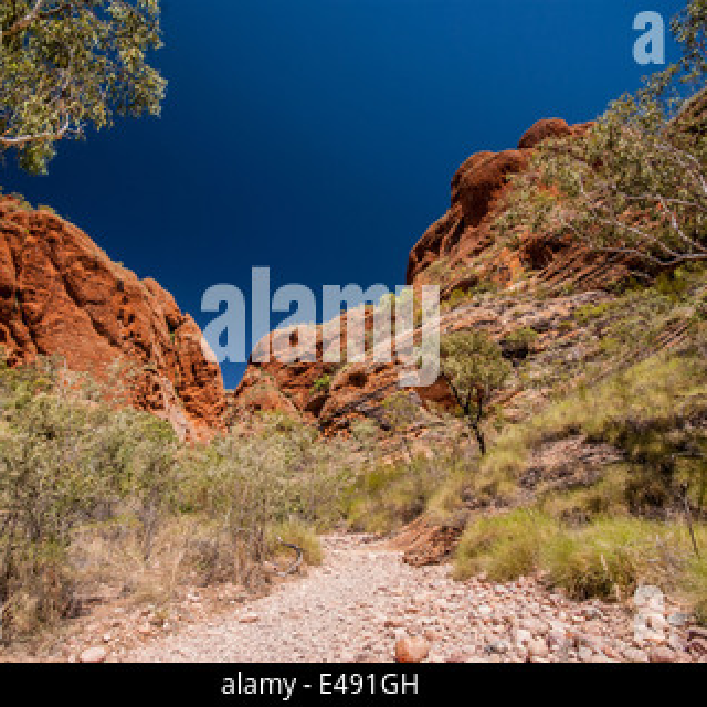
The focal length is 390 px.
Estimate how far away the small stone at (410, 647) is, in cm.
277.5
